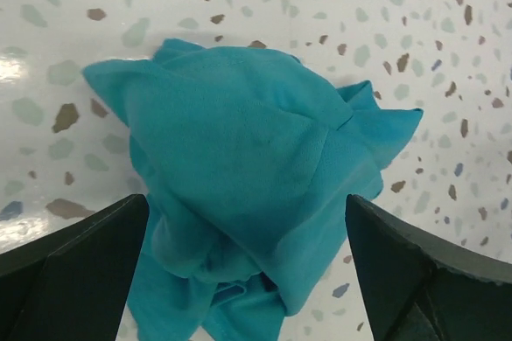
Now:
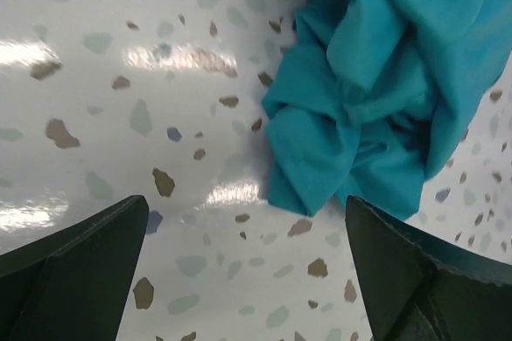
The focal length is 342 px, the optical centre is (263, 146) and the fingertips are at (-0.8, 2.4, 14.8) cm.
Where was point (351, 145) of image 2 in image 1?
[206, 294]
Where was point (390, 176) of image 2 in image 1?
[250, 313]
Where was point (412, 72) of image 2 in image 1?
[238, 257]
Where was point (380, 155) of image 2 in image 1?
[239, 296]
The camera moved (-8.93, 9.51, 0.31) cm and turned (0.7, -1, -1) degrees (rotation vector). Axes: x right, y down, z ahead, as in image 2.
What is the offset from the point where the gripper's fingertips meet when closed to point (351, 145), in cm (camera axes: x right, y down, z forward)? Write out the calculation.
Same point in image 1: (206, 294)
Lens distortion: small
With the camera's turn undone = (206, 294) rotated by (-0.7, 1, 1) degrees = (209, 298)
Parallax in y = 298 - 145 = 153 px
Pixels from centre = 298 - 146 = 152 px
Depth = (focal length * move down - pixels from centre * move ahead) / parallax = (342 * 9.51 - 152 * 0.31) / 153 = (3252.42 - 47.12) / 153 = 3205.3 / 153 = 20.9 cm
Right of the camera = (x - centre x) * depth / focal length = (351 - 263) * 20.9 / 342 = 5.4 cm
Down from the camera = (y - centre y) * depth / focal length = (145 - 146) * 20.9 / 342 = -0.1 cm
From the fingertips = (right, down, depth) - fingertips = (5.4, -0.1, 20.9) - (-0.8, 2.4, 14.8) = (6.2, -2.5, 6.1) cm
Between the fingers? no
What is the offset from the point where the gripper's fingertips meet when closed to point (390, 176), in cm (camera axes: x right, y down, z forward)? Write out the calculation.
Same point in image 1: (250, 313)
Lens distortion: small
With the camera's turn undone = (250, 313) rotated by (-0.7, 1, 1) degrees = (253, 318)
Parallax in y = 318 - 176 = 142 px
Pixels from centre = 318 - 146 = 172 px
Depth = (focal length * move down - pixels from centre * move ahead) / parallax = (342 * 9.51 - 172 * 0.31) / 142 = (3252.42 - 53.32) / 142 = 3199.1 / 142 = 22.5 cm
Right of the camera = (x - centre x) * depth / focal length = (390 - 263) * 22.5 / 342 = 8.4 cm
Down from the camera = (y - centre y) * depth / focal length = (176 - 146) * 22.5 / 342 = 2.0 cm
From the fingertips = (right, down, depth) - fingertips = (8.4, 2.0, 22.5) - (-0.8, 2.4, 14.8) = (9.2, -0.4, 7.7) cm
Between the fingers? no
